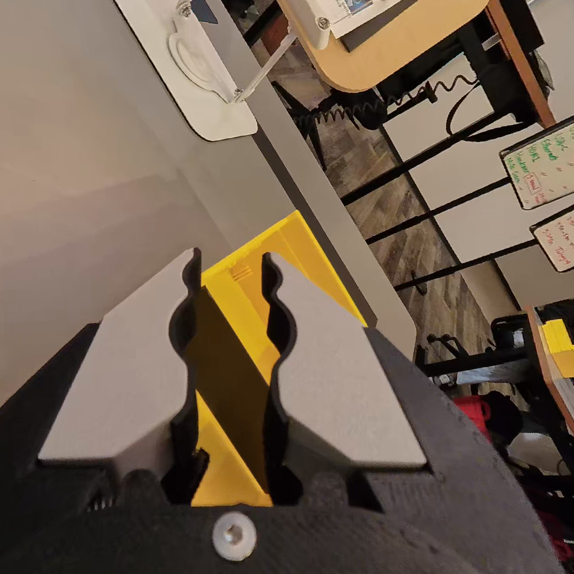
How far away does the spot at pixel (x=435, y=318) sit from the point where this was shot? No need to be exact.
Looks like 137 in.
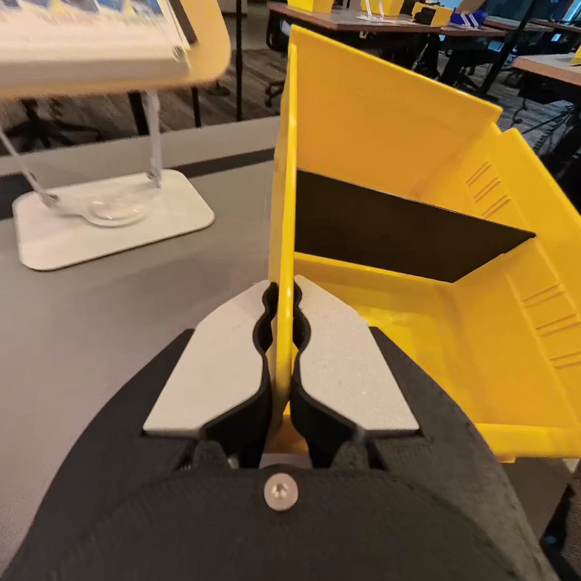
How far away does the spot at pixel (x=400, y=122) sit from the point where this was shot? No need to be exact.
Looks like 11 in.
